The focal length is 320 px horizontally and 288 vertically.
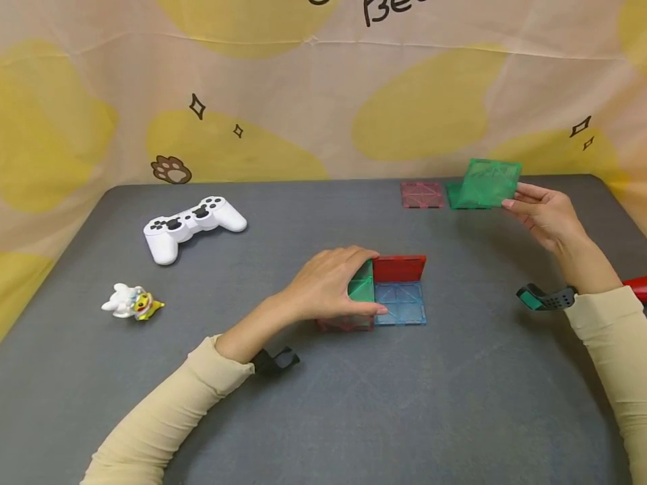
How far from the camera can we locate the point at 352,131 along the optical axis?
1.860 ft

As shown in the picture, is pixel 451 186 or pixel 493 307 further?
pixel 451 186

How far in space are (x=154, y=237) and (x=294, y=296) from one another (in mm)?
314

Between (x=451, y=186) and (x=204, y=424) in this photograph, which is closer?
(x=204, y=424)

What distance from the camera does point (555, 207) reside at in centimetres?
37.6

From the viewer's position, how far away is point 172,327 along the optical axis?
0.488 meters

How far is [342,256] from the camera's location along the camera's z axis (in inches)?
15.94

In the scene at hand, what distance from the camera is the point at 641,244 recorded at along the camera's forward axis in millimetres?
497

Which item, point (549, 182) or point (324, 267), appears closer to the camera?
point (324, 267)

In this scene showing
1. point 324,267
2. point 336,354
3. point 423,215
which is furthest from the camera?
point 423,215

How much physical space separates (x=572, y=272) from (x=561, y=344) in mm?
125

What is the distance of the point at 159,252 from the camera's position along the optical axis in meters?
0.552

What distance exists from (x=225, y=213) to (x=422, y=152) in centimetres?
38.1

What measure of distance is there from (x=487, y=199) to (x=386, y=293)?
0.222m

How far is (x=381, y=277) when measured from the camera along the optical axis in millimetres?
478

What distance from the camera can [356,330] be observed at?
44.6 cm

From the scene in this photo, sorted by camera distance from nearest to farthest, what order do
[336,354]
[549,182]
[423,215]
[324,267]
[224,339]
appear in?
[224,339] < [324,267] < [336,354] < [423,215] < [549,182]

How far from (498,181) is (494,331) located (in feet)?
0.797

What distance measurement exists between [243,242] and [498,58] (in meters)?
0.511

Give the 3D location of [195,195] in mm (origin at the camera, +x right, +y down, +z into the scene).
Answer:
(-256, -104, 679)

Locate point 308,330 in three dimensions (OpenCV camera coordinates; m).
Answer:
(-0.020, 0.138, 0.454)

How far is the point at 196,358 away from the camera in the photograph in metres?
0.346

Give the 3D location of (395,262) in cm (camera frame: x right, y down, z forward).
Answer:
(10.2, 3.1, 43.7)
